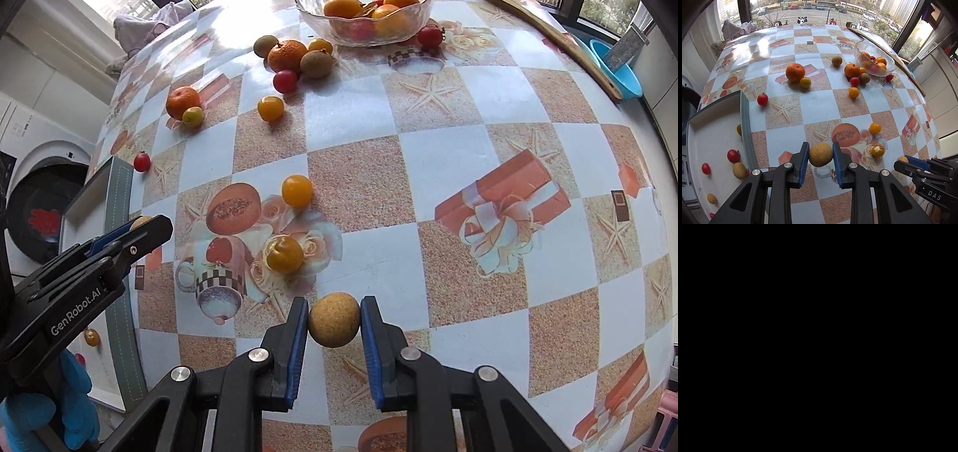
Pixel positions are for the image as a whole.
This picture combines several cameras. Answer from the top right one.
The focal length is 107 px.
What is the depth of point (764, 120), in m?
0.167
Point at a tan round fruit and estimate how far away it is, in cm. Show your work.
Position in the image: (821, 156)
Edges: (815, 144), (826, 165)
Size in the image = √((826 − 815)² + (165 − 144)²) = 24 px
Physical size ≈ 2.4 cm
Distance from the camera = focal length × physical size / size in the image = 107 × 2.4 / 24 = 10.7 cm
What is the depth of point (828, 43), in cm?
27.9
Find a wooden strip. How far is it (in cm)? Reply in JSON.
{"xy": [906, 68], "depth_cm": 30.6}
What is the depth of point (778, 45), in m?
0.251
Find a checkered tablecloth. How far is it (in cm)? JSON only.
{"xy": [820, 110], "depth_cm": 18.7}
